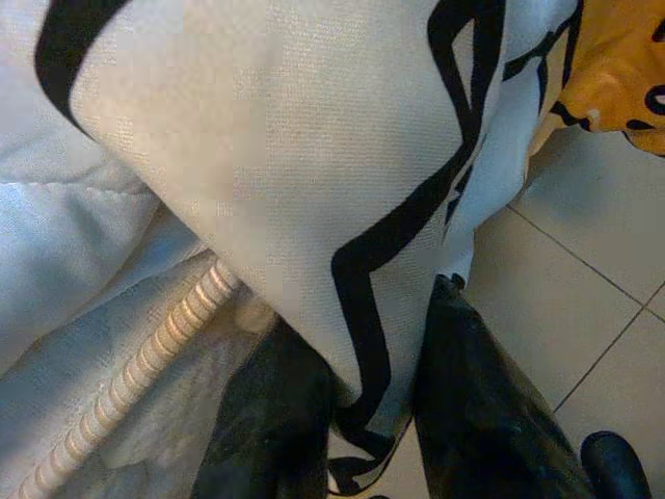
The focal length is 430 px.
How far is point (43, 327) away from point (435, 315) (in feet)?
0.27

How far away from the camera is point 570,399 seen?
0.53 m

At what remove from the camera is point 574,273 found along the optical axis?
555 mm

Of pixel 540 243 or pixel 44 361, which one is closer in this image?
pixel 44 361

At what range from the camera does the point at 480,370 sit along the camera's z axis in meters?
0.06

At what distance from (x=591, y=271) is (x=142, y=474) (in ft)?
1.91

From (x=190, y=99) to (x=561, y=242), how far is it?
1.978 ft

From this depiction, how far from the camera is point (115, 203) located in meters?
0.08

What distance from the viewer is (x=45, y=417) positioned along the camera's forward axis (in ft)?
0.35

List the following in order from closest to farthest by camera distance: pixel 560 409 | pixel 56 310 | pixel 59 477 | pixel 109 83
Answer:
pixel 109 83 < pixel 56 310 < pixel 59 477 < pixel 560 409

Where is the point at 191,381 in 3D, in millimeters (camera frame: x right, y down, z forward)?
(-40, 37, 118)

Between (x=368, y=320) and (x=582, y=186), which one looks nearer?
(x=368, y=320)

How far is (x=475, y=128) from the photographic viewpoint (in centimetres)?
6.2

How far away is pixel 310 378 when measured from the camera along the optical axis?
62mm

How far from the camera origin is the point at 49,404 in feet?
0.34

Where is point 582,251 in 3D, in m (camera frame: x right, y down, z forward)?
(0.329, 0.002, 0.558)

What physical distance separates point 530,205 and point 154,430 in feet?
1.85

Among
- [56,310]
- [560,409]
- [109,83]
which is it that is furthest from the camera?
[560,409]

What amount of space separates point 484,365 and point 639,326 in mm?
605

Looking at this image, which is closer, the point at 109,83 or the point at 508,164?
the point at 109,83

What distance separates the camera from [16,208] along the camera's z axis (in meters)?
0.08

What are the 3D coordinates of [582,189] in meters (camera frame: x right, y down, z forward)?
(0.336, -0.081, 0.570)

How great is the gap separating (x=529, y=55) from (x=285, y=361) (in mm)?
94
